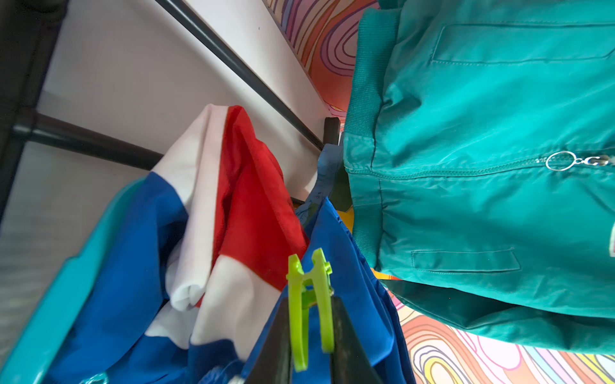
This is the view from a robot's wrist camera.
which of the spot at pixel 550,249 and the green clothespin at 309,299 does the camera see from farther away
The spot at pixel 550,249

What's the length of the vector from the green clothespin at 309,299 to the spot at pixel 295,88?
491 millimetres

Which one is more distant from the lens: the spot at pixel 431,264 or the spot at pixel 295,88?
The spot at pixel 295,88

What's the front-to-back distance from the spot at pixel 148,318 to the spot at pixel 523,244, relative to the camera?
95 millimetres

